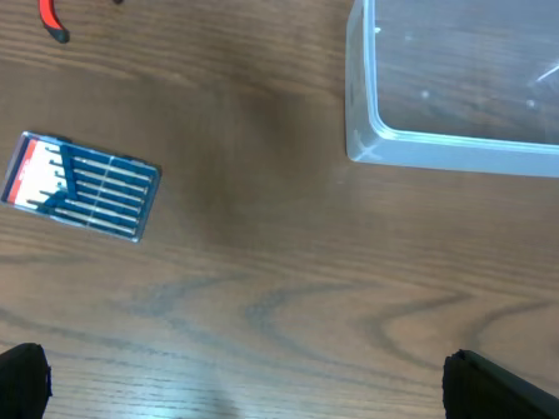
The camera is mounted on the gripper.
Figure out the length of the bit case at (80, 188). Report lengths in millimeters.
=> 136 millimeters.
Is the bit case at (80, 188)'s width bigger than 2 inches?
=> Yes.
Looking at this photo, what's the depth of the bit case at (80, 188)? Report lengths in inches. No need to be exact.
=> 15 inches.
